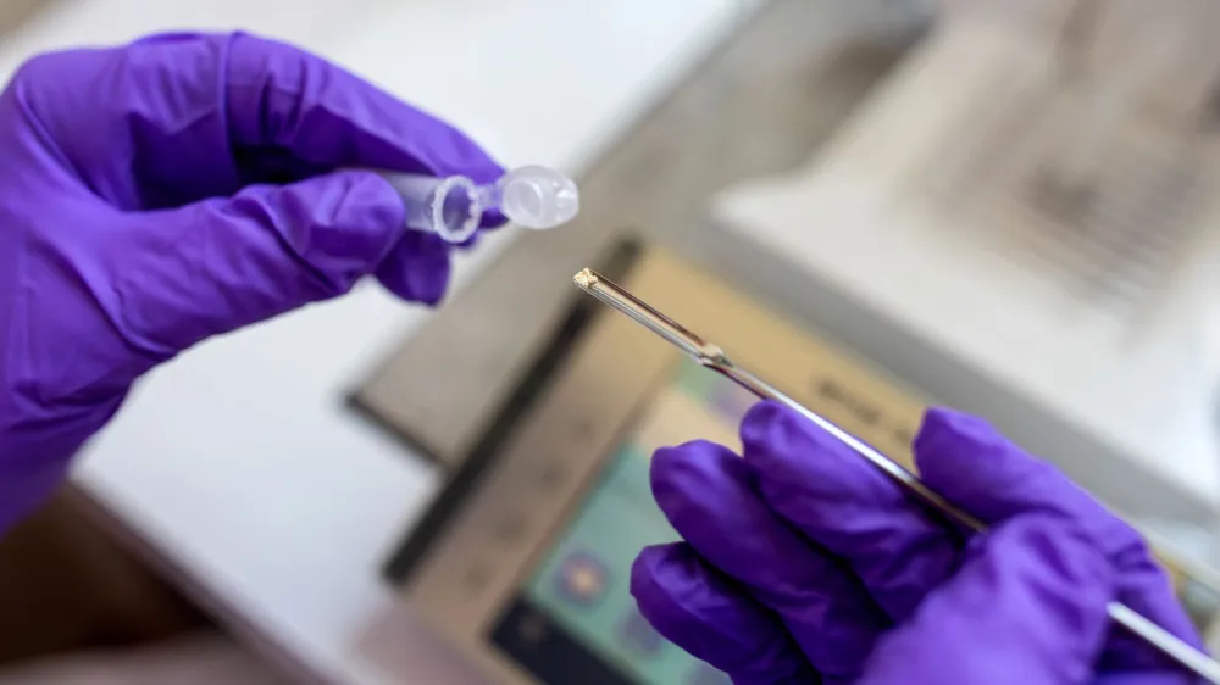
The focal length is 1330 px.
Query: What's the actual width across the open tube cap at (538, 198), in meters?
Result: 0.013 m.
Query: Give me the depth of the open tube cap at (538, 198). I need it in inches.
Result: 8.3 in.
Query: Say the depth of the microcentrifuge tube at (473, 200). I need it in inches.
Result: 9.0 in.
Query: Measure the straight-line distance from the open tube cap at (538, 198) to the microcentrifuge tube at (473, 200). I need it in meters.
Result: 0.020 m.
